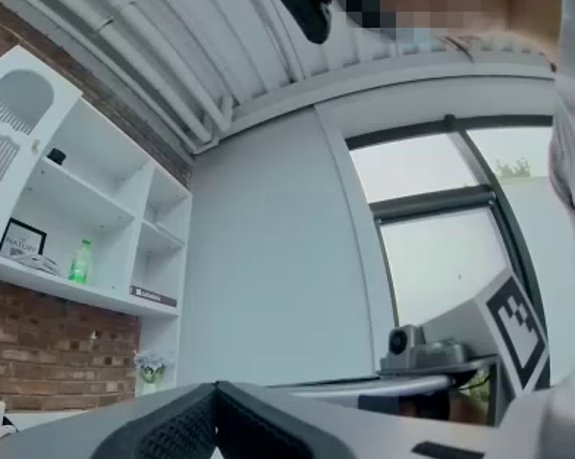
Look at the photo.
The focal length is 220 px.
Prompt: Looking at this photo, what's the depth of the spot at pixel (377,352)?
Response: approx. 0.83m

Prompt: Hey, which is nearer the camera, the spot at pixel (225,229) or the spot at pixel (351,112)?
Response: the spot at pixel (225,229)

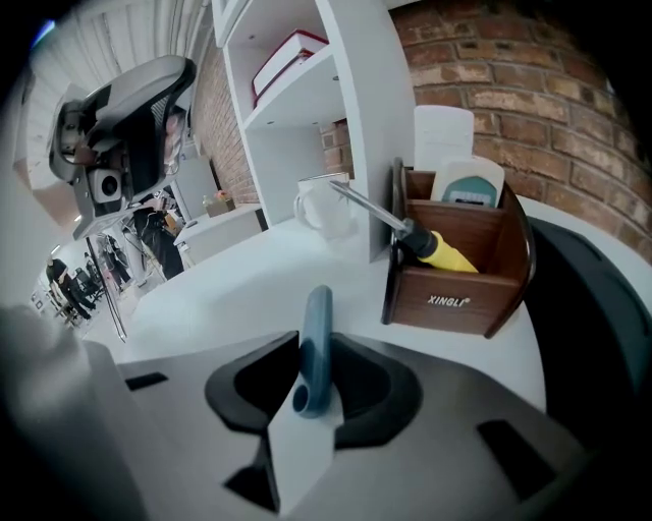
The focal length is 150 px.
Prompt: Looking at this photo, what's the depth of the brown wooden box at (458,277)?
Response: approx. 0.07m

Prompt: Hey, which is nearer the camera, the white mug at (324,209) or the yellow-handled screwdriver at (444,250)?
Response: the yellow-handled screwdriver

